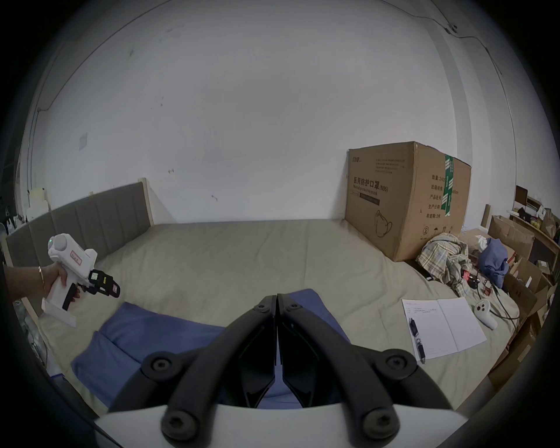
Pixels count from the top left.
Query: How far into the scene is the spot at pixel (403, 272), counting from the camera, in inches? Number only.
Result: 20.1
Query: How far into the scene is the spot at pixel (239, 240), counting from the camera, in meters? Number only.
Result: 0.815
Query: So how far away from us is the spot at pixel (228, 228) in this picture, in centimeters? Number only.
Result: 98.5
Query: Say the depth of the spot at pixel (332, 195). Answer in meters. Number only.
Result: 1.110
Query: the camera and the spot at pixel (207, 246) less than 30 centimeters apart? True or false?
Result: False.
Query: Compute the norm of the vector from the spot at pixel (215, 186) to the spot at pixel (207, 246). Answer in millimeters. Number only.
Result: 484
